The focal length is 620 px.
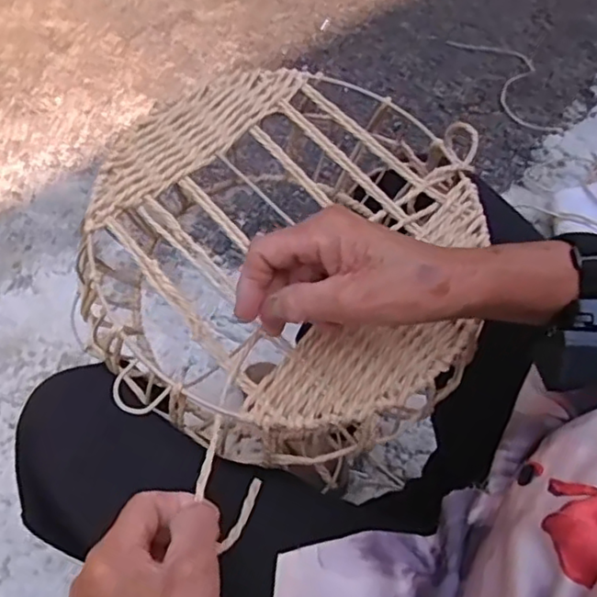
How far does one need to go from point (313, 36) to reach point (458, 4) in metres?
0.425

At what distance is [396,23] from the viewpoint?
1620 millimetres

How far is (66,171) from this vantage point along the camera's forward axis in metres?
1.295

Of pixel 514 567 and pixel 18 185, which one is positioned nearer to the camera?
pixel 514 567

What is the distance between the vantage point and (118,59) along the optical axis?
1.535 metres

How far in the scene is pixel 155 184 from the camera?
0.445 m

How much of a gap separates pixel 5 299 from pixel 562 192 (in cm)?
104.1

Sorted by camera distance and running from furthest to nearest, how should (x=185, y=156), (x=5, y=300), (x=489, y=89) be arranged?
(x=489, y=89) > (x=5, y=300) > (x=185, y=156)

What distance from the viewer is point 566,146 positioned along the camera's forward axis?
1315 millimetres

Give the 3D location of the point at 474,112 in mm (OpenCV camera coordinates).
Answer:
(396, -419, 1394)

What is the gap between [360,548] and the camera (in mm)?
371

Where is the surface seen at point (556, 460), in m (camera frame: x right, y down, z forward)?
(0.134, 0.084, 0.322)

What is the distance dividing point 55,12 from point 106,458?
163.5cm

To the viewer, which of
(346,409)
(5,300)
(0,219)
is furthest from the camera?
(0,219)

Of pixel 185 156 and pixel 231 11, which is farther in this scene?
pixel 231 11

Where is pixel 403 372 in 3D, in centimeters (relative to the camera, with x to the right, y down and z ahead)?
(6.9, 4.8, 40.5)

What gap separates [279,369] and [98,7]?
5.328ft

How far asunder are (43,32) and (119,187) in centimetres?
142.2

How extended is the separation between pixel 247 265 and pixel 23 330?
33.08 inches

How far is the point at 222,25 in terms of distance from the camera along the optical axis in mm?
1627

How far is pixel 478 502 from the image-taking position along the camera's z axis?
39.0 centimetres

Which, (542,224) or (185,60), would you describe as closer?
(542,224)

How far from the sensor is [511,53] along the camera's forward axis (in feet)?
5.136
